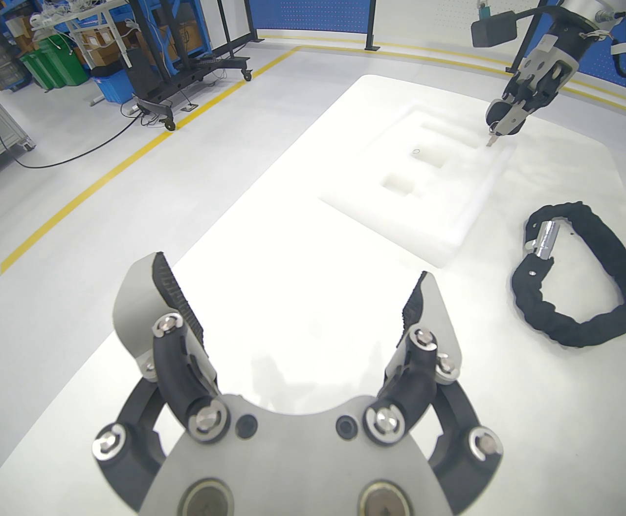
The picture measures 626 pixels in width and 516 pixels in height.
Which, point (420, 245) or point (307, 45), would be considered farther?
point (307, 45)

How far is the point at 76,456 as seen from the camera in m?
0.19

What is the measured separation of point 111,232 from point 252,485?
1.51 meters

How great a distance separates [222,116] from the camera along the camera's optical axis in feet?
5.96

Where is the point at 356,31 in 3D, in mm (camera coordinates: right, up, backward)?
(626, 2521, -2406)

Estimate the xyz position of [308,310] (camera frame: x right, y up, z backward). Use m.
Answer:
(0.010, -0.053, -0.261)

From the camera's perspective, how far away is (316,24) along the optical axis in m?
2.54

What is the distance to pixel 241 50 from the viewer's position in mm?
2789

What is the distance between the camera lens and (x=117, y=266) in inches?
41.88

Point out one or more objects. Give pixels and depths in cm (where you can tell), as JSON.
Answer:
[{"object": "lock", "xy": [566, 279]}, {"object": "small metal key", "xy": [491, 140], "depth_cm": 35.6}, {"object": "foam tray", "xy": [458, 196], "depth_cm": 29.8}]

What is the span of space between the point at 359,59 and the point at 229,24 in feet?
5.41

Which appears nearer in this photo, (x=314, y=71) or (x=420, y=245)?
(x=420, y=245)

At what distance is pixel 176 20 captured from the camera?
2070mm

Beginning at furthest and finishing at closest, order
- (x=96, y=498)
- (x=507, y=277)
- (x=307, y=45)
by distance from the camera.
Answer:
1. (x=307, y=45)
2. (x=507, y=277)
3. (x=96, y=498)

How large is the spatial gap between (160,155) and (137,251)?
0.84 metres

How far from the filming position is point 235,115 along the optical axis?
71.26 inches

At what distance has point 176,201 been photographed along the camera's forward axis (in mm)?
1283

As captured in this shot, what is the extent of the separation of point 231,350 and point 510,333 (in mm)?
299
